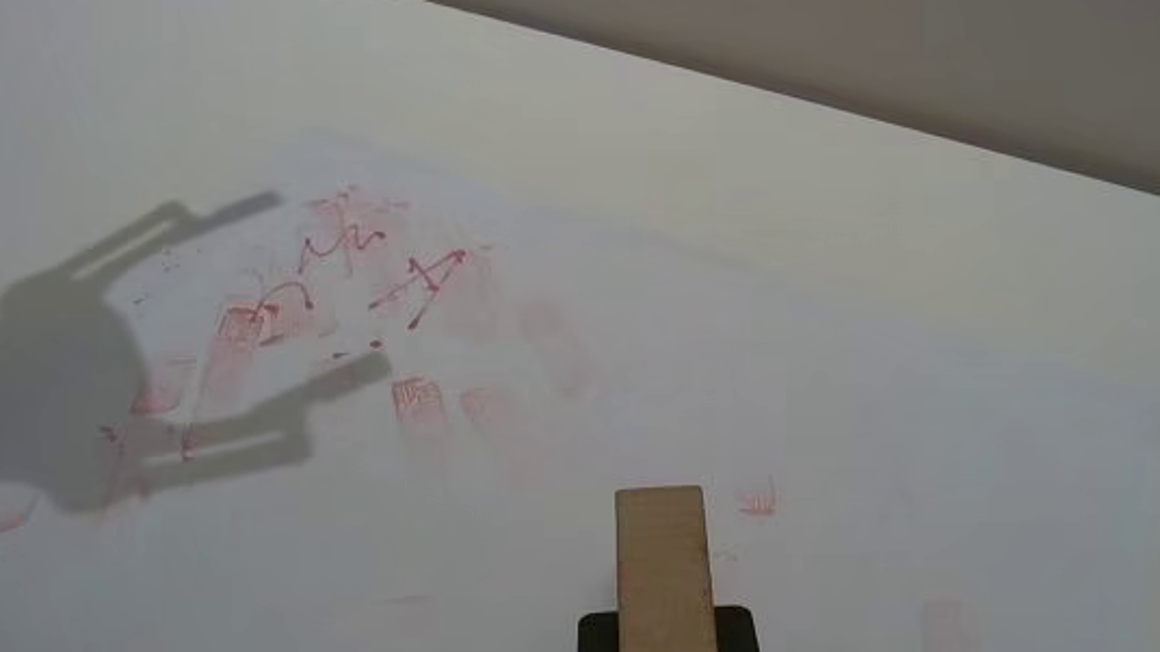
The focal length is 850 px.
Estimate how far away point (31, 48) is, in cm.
30.2
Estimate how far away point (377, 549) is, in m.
0.201
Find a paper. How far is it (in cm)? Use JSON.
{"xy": [864, 401], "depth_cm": 21.6}
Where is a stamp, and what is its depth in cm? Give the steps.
Location: (667, 601)
Endpoints: (617, 623), (714, 618)
Size in the image = sqrt((714 - 617)^2 + (623 - 618)^2) = 97 px
Actual size: about 1.8 cm
Depth = focal length * actual size / size in the image = 850 * 1.8 / 97 = 15.8 cm
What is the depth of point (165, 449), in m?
0.217
